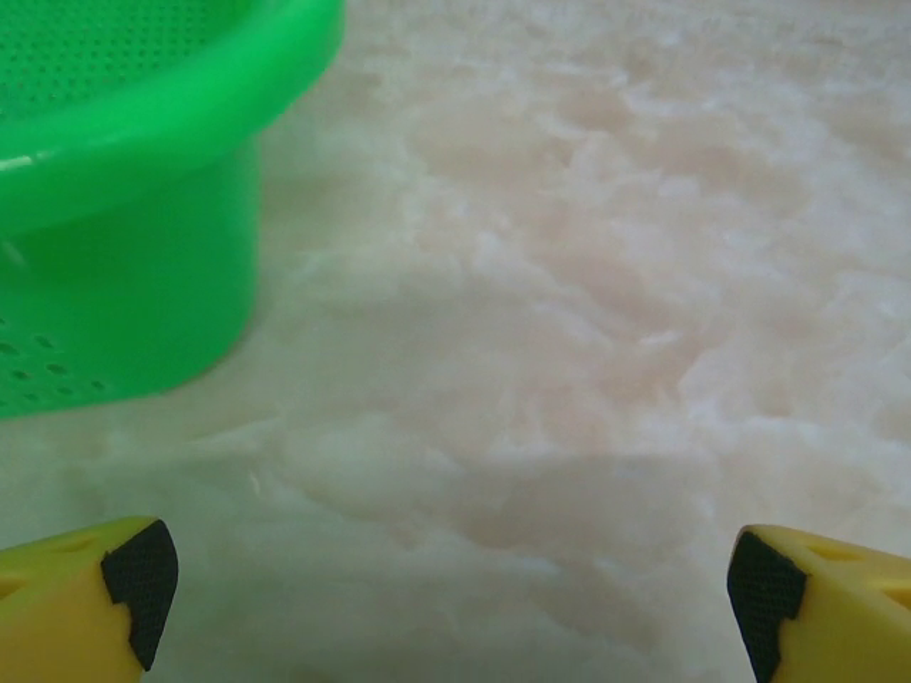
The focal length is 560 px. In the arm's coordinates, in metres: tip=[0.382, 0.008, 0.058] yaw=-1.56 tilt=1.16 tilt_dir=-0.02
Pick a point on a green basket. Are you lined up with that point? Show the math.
Green basket: pixel (128, 271)
Where the gripper would land if lowered vertically: (434, 618)
Error right in the picture ~ -0.063 m
Error up in the picture ~ 0.042 m
Picture right, in the arm's axes = (cos(yaw), sin(yaw)) = (cos(-1.56), sin(-1.56)) = (0.011, -1.000)
Picture up, in the arm's axes = (-sin(yaw), cos(yaw)) = (1.000, 0.011)
Move = error right * picture right + error up * picture up = -0.063 * (0.011, -1.000) + 0.042 * (1.000, 0.011) = (0.041, 0.063) m
Target = tip + move = (0.382, 0.008) + (0.041, 0.063) = (0.423, 0.071) m
Length of the move = sqrt(0.041**2 + 0.063**2) = 0.075 m
Lined up (within 0.02 m)? 0.075 >= 0.02, so no
